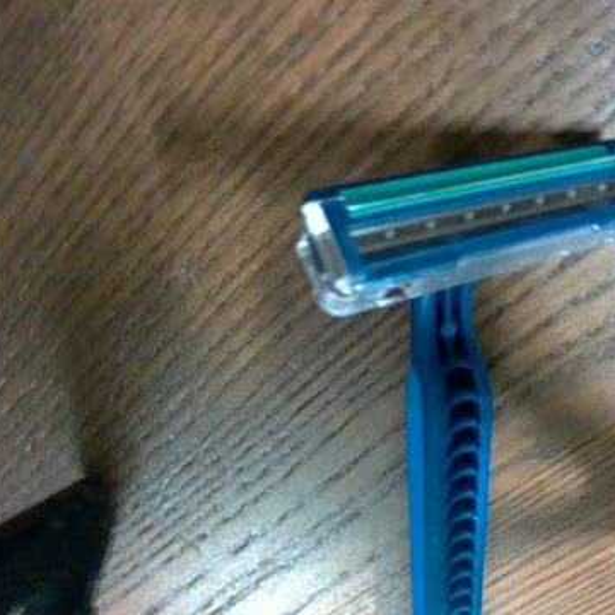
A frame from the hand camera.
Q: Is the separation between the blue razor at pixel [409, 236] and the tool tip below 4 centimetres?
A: No
